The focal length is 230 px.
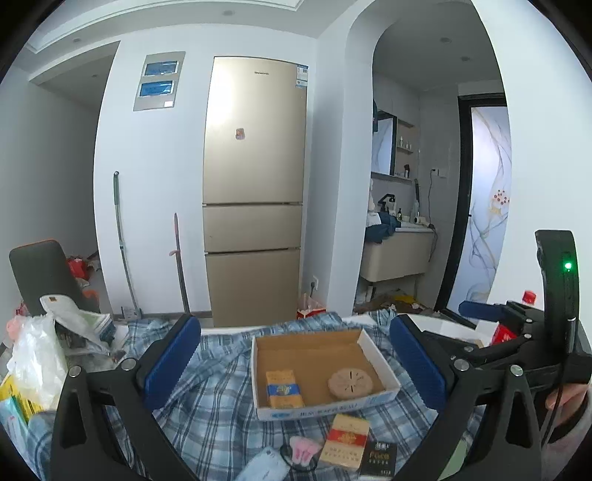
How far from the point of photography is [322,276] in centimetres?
163.5

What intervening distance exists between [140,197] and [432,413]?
6.002ft

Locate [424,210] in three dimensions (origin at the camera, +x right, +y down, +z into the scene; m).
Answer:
(1.304, -0.398, 2.025)

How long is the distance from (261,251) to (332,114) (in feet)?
3.37

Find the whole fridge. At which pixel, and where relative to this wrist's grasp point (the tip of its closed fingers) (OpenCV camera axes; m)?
(255,185), offset (-0.204, -0.358, 0.971)

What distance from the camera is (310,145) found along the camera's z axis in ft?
5.45

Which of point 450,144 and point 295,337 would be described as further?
point 450,144

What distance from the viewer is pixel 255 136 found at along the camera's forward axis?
1.02 metres

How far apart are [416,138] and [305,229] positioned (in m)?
1.54

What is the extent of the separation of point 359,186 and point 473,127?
4.543ft

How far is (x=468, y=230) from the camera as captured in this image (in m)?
1.61

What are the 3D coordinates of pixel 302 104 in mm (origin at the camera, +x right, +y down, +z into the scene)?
(34, -779, 1045)

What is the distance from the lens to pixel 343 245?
147.7 cm

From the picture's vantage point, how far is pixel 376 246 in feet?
5.10

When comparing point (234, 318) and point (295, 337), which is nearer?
point (295, 337)

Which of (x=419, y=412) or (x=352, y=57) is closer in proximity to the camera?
(x=419, y=412)

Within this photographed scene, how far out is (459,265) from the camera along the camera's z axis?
5.639 ft

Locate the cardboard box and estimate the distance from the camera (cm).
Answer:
(325, 374), 38.8 cm

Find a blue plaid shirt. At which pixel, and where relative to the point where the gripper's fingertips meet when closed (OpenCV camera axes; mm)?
(207,403), offset (-149, 224, 165)

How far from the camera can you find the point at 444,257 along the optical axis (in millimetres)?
1855
